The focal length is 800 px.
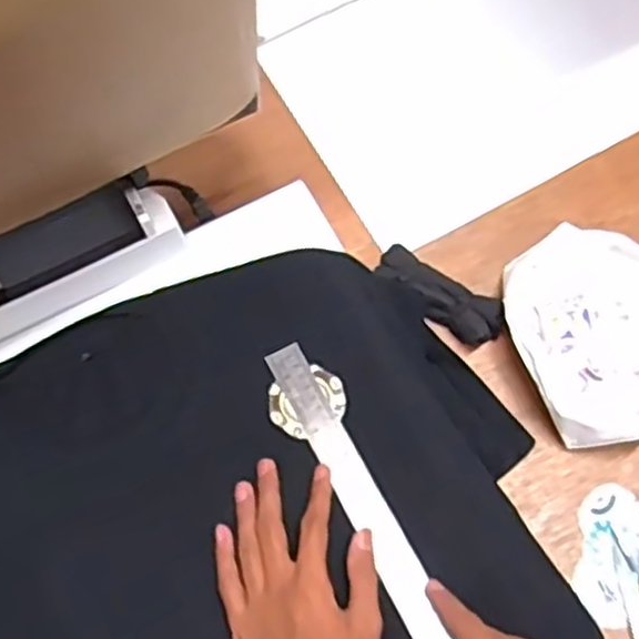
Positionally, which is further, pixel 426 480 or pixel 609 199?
pixel 609 199

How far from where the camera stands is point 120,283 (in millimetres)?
678

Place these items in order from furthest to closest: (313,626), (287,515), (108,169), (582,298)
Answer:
(582,298)
(108,169)
(287,515)
(313,626)

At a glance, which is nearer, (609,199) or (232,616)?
(232,616)

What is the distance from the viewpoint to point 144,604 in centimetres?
65.9

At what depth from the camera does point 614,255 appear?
29.14 inches

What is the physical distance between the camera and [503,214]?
2.569ft

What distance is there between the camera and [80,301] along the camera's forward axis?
0.671 meters

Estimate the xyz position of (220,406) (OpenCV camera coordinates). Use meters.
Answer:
(-0.085, 0.075, 0.690)

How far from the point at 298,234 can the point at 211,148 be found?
18.0 cm

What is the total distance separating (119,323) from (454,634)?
362mm

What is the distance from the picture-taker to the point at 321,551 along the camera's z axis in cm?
55.8

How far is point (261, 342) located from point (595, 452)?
315 mm

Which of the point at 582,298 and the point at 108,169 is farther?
the point at 582,298

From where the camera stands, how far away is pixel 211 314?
683 mm

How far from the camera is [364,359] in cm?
62.6

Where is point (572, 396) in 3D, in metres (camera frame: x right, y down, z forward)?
(0.227, 0.069, 0.698)

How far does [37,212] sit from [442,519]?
1.331ft

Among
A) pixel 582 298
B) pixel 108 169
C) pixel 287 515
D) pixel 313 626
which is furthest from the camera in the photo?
pixel 582 298

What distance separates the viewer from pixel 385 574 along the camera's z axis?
1.869 ft

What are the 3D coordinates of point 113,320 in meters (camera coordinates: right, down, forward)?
(-0.170, 0.001, 0.672)

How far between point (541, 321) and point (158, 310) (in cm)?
34.9

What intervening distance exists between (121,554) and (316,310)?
259mm
